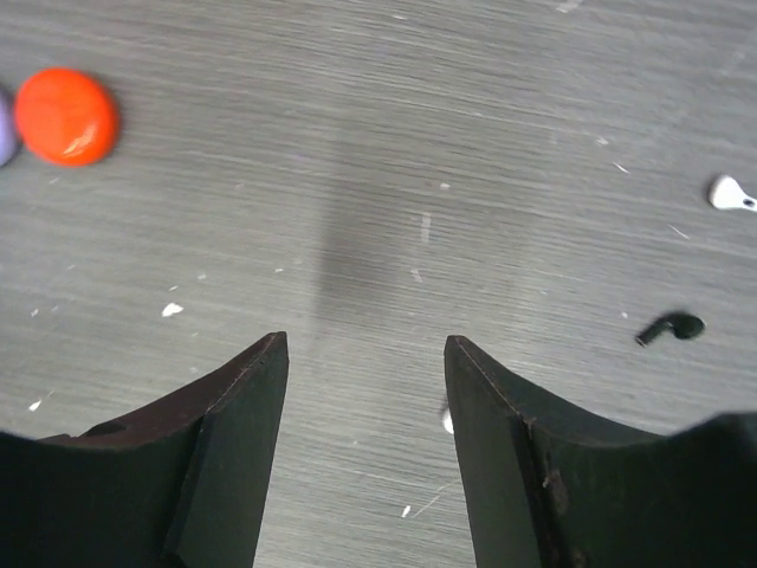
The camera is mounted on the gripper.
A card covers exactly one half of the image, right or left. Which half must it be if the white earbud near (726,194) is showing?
Left.
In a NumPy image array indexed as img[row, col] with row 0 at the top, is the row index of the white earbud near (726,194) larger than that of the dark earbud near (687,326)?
No.
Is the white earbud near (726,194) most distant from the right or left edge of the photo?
Left.
